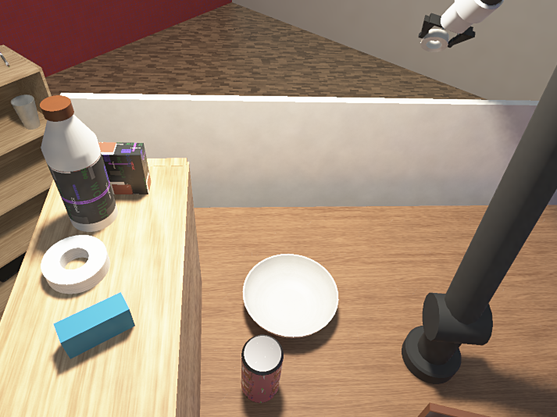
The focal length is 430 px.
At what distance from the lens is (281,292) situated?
35.10 inches

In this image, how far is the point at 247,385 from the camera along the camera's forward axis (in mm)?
704

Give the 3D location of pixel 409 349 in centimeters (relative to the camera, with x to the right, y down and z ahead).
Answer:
(23.9, 25.6, 79.0)

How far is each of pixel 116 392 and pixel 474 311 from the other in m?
0.509

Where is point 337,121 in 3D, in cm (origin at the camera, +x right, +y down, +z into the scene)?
(13.6, -20.0, 98.8)

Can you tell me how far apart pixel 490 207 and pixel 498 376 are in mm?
410

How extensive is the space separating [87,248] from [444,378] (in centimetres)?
62.9

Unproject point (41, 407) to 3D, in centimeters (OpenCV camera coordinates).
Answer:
(-22.1, 18.6, 40.4)

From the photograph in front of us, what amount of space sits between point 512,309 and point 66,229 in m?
0.858

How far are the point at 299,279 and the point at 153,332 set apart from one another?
1.571 ft

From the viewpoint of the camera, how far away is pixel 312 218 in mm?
1047

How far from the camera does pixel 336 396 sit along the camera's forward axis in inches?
29.84

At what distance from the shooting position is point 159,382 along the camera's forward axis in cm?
42.8

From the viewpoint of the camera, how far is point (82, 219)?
1.754ft

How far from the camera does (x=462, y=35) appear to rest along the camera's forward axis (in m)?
0.885

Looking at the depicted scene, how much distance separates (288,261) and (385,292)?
8.46 inches

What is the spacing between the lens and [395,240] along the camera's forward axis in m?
1.016

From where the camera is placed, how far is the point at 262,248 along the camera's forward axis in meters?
0.972
